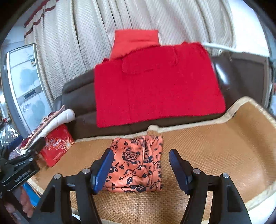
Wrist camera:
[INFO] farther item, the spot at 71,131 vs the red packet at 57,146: The spot at 71,131
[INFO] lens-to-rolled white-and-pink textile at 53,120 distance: 54.6 cm
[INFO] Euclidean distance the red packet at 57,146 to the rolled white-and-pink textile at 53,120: 18.7 cm
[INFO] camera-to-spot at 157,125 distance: 64.6 cm
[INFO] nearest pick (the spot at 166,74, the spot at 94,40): The spot at 166,74
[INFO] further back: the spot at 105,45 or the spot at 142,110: The spot at 105,45
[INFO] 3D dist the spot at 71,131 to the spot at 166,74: 87.3 cm
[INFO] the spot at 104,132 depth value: 73.3 cm
